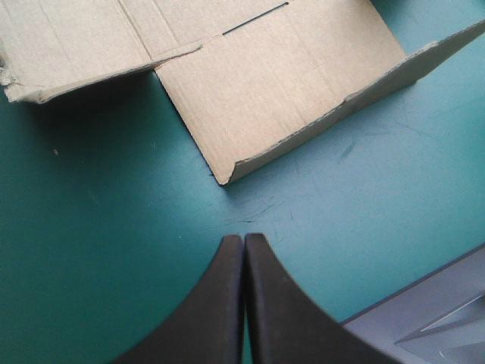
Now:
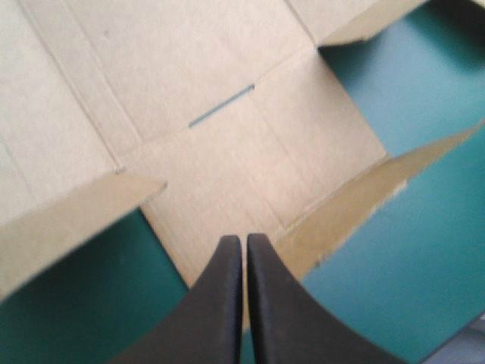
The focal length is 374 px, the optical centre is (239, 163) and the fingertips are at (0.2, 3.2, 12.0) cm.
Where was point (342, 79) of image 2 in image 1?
[377, 3]
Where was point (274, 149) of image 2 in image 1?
[304, 60]
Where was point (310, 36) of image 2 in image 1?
out of view
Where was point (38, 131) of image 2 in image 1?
[84, 23]
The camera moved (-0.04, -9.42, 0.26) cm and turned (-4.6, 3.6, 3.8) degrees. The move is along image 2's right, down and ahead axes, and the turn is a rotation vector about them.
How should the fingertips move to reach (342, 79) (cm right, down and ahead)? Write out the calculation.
Same point in image 1: (377, 3)
Lens distortion: small
With the camera's turn undone = (377, 3) rotated by (4.6, -3.6, -3.8) degrees = (344, -38)
Parallax in y = -38 - 79 = -117 px
Pixels from centre = -38 - 163 = -201 px
Depth = (focal length * move down - pixels from centre * move ahead) / parallax = (374 * (-9.42) - (-201) * 0.26) / (-117) = (-3523.08 - (-52.26)) / (-117) = -3470.82 / (-117) = 29.7 cm
Right of the camera = (x - centre x) * depth / focal length = (342 - 239) * 29.7 / 374 = 8.2 cm
Down from the camera = (y - centre y) * depth / focal length = (79 - 163) * 29.7 / 374 = -6.7 cm
From the fingertips = (right, down, depth) - fingertips = (8.2, -6.7, 29.7) - (0.2, 3.2, 12.0) = (8.0, -9.9, 17.7) cm
Between the fingers? no
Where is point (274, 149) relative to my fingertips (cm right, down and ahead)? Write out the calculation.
Same point in image 1: (304, 60)
Lens distortion: small
With the camera's turn undone = (304, 60) rotated by (4.6, -3.6, -3.8) degrees = (273, 25)
Parallax in y = 25 - 149 = -124 px
Pixels from centre = 25 - 163 = -138 px
Depth = (focal length * move down - pixels from centre * move ahead) / parallax = (374 * (-9.42) - (-138) * 0.26) / (-124) = (-3523.08 - (-35.88)) / (-124) = -3487.2 / (-124) = 28.1 cm
Right of the camera = (x - centre x) * depth / focal length = (274 - 239) * 28.1 / 374 = 2.6 cm
Down from the camera = (y - centre y) * depth / focal length = (149 - 163) * 28.1 / 374 = -1.1 cm
From the fingertips = (right, down, depth) - fingertips = (2.6, -1.1, 28.1) - (0.2, 3.2, 12.0) = (2.4, -4.3, 16.1) cm
Between the fingers? no
